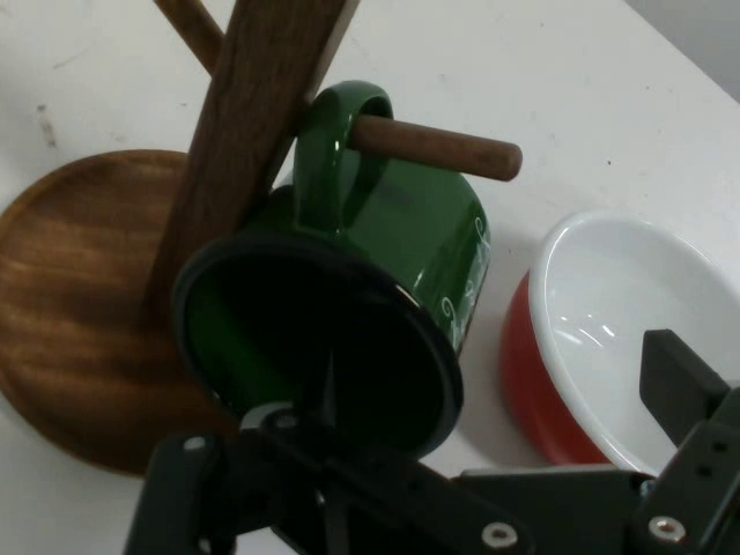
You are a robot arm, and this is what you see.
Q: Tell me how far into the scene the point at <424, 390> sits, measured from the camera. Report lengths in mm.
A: The depth is 206 millimeters.
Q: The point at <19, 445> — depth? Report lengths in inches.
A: 10 inches, roughly.
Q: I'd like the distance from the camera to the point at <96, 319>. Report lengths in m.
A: Depth: 0.27 meters.
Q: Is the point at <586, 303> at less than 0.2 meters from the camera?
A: No.
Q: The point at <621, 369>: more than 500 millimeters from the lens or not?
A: No.
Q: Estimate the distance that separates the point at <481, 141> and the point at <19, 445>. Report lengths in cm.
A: I get 19 centimeters.
